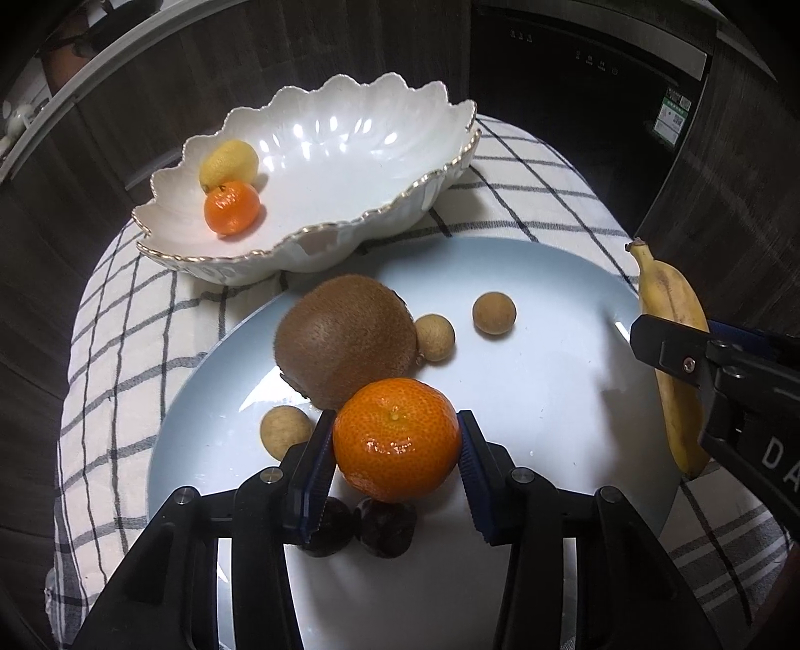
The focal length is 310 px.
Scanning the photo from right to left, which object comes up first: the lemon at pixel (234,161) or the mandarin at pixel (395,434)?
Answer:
The mandarin.
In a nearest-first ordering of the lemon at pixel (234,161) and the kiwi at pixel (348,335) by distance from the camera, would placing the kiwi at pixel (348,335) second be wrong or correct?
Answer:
Wrong.
